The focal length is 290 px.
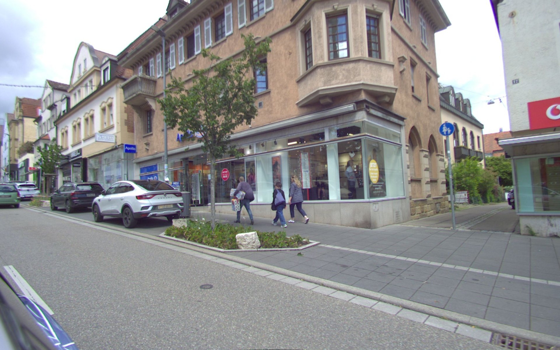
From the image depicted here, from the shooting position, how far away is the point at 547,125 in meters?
6.69

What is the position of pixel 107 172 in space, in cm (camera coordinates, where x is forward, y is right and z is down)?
(2443, -1414, -12)

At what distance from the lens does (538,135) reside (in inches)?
263

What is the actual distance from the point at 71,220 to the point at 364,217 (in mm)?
11828

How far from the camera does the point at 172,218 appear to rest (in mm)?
10511

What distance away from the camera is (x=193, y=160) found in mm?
16558

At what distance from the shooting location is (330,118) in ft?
32.2

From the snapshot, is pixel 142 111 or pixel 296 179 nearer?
pixel 296 179

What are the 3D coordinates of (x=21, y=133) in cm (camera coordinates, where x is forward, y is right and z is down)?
(4781, -4178, -643)

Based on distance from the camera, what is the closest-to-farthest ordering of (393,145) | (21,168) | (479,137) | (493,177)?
(393,145) < (493,177) < (479,137) < (21,168)

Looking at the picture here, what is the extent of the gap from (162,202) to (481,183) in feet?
95.5

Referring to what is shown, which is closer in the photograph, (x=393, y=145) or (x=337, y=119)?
(x=337, y=119)

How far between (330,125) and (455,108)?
79.4ft

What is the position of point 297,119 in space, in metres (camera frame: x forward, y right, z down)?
(10.43, 0.79, -1.92)

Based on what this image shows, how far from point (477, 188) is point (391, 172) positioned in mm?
17649

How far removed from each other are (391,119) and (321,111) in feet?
8.70

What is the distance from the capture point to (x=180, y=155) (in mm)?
15774

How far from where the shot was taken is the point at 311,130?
1034 centimetres

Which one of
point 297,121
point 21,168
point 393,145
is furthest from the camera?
point 21,168

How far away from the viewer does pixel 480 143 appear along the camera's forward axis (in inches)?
1401

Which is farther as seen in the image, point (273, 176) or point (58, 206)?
point (58, 206)

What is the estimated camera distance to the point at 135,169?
22.1 m

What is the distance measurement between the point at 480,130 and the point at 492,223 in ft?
107
